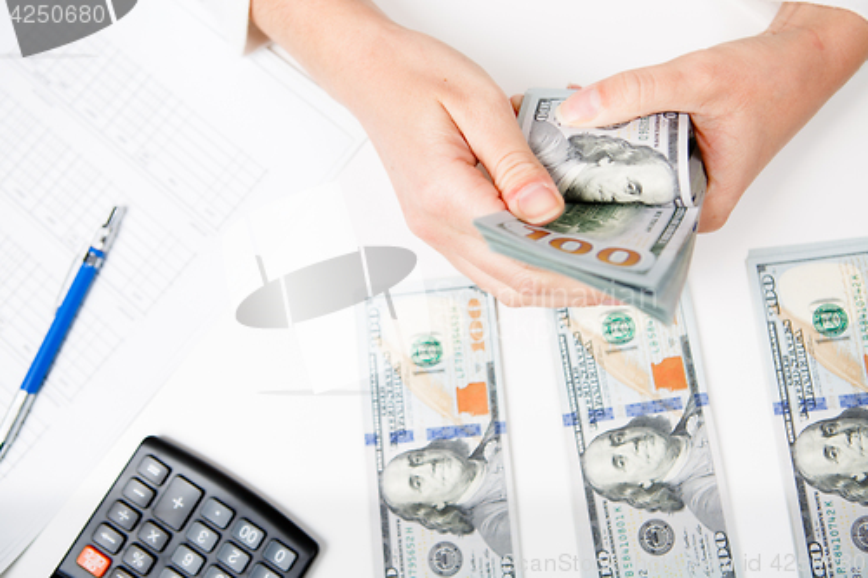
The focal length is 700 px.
Could you tell me the width of the hundred dollar bill near (440,434)?
About 6.8 cm

How long is the hundred dollar bill near (440,434) in actual size?
About 14.2 cm

Estimate the distance that separates the stack of hundred dollar bills near (611,203) and the pen clip near (94,245).
About 26.0 cm

